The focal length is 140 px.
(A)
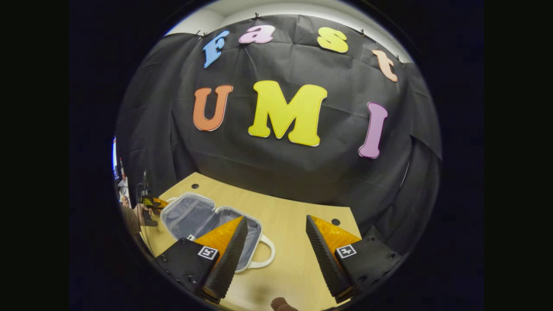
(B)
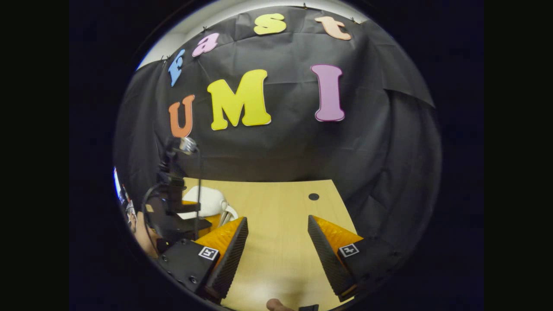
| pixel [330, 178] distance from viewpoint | 76 cm |
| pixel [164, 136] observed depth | 80 cm |
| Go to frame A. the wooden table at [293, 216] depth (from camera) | 66 cm |
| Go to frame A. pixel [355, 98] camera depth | 50 cm |
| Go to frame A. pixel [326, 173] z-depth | 67 cm |
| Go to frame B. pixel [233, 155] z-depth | 76 cm |
